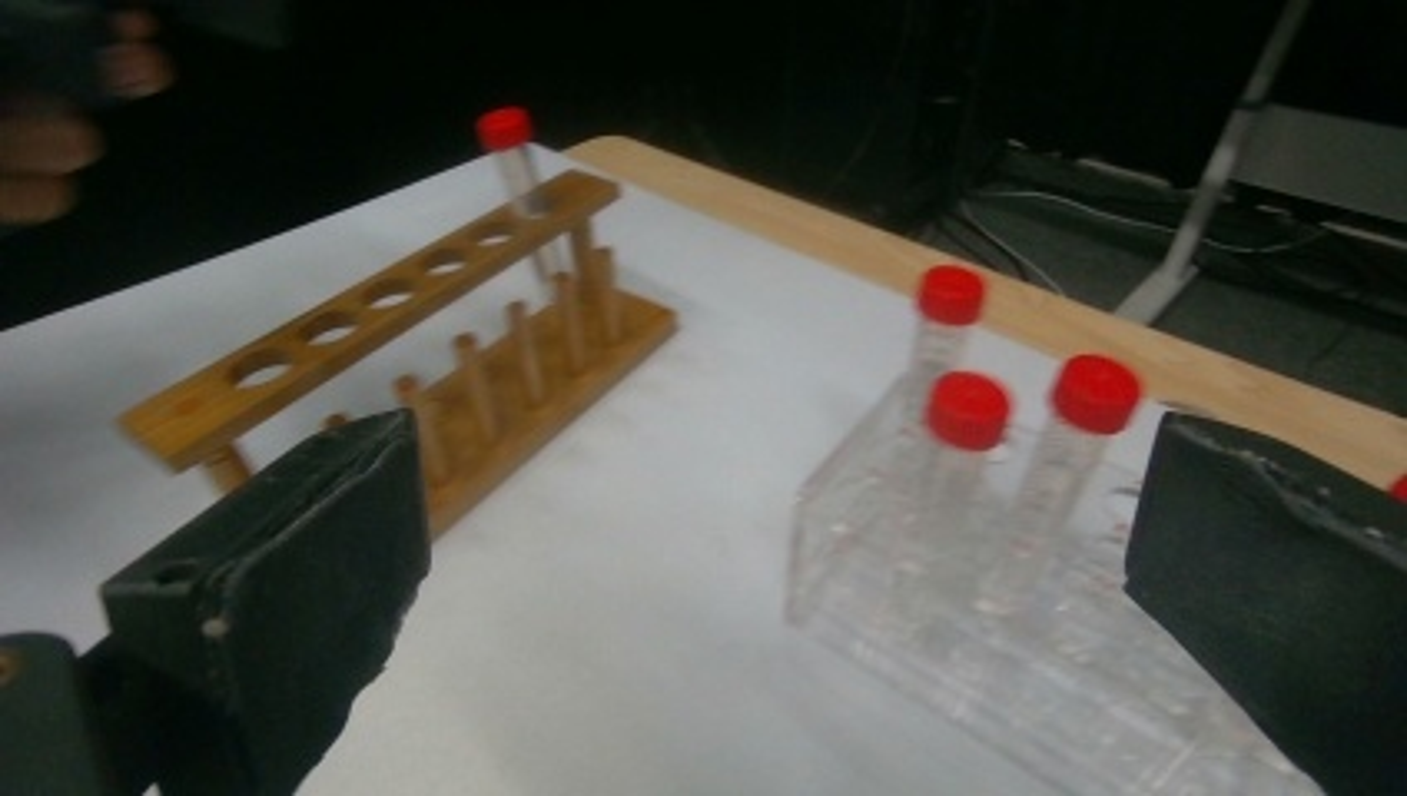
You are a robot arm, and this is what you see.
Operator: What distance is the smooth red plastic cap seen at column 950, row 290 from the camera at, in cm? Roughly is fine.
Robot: 22 cm.
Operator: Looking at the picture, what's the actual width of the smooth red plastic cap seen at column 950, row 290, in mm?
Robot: 19 mm.
